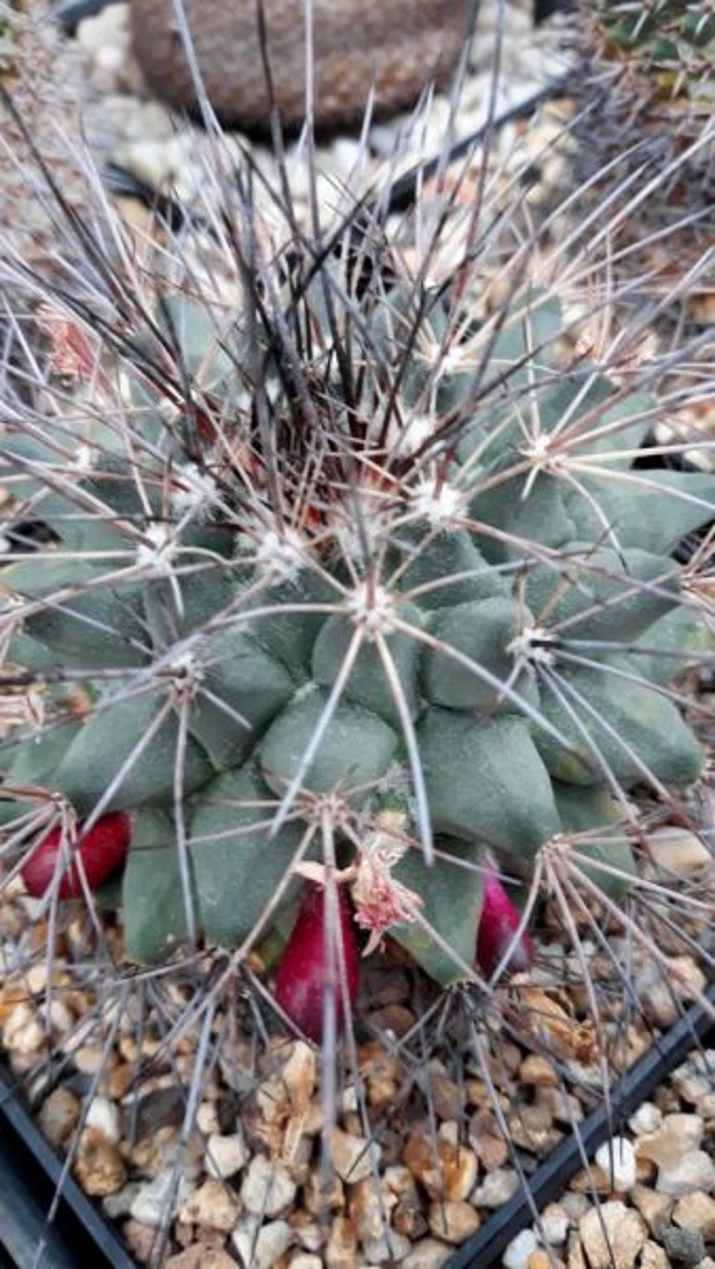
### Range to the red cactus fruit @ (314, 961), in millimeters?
259

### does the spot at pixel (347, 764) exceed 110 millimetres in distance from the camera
yes

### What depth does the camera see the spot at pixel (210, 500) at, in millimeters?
239

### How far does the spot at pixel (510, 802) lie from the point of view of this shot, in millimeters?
241

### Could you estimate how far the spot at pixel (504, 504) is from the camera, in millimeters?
254

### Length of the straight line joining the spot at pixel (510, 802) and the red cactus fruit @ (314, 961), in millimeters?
38

